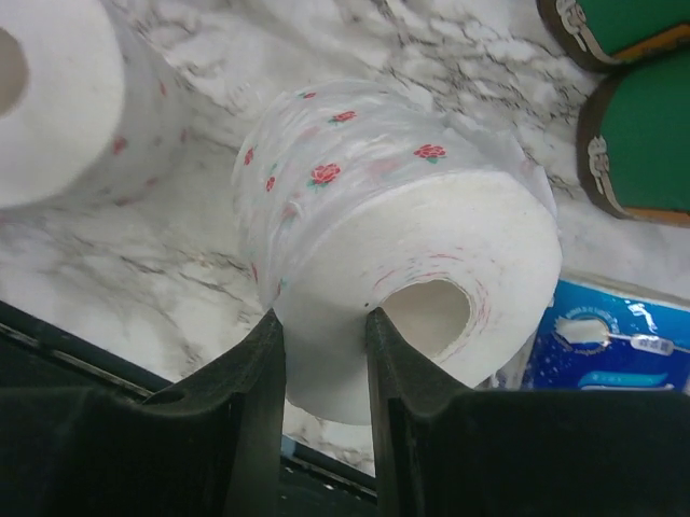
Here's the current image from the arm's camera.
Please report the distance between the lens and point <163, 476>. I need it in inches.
1.9 in

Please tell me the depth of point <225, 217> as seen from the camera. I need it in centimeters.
29.5 cm

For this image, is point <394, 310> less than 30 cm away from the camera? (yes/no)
yes

